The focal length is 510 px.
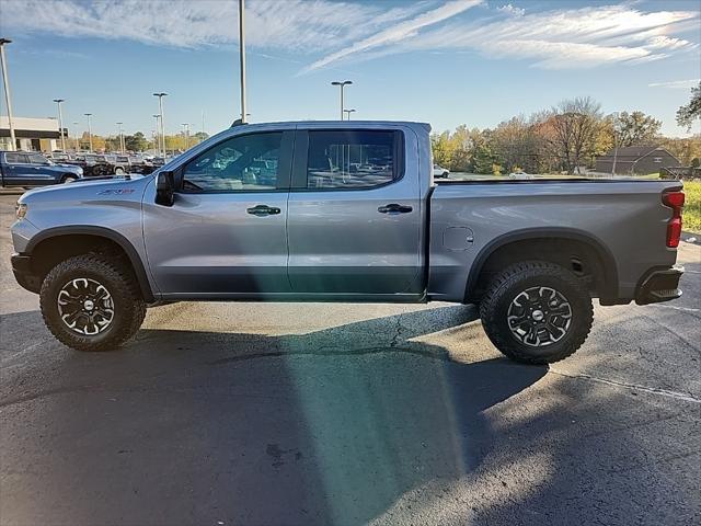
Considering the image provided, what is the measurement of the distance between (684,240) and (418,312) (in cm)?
901

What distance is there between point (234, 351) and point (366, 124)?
234 centimetres

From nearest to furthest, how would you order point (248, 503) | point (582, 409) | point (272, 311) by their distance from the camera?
point (248, 503) < point (582, 409) < point (272, 311)

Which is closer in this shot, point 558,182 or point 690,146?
point 558,182

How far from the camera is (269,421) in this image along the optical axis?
3.42m

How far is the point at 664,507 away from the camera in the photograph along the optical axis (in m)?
2.59

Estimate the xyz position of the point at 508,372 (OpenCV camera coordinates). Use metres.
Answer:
(1.32, 0.91, 4.27)

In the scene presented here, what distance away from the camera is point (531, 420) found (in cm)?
347

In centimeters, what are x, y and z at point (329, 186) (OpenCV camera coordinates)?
(-18, -65, 433)

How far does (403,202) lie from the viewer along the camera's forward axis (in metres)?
4.23

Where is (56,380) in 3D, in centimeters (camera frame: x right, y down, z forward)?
(-231, 93, 401)

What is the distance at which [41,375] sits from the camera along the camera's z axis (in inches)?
162

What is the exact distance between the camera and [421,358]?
4.51 m

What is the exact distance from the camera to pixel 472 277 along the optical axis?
429 cm

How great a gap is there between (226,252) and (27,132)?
267ft

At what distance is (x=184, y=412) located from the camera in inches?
139

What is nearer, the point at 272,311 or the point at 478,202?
the point at 478,202

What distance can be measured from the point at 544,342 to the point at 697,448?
136 cm

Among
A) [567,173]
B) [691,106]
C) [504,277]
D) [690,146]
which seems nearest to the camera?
[504,277]

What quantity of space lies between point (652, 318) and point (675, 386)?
198 cm

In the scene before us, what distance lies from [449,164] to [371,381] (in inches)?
2046

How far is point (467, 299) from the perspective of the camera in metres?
4.44

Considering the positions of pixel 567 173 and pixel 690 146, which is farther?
pixel 690 146
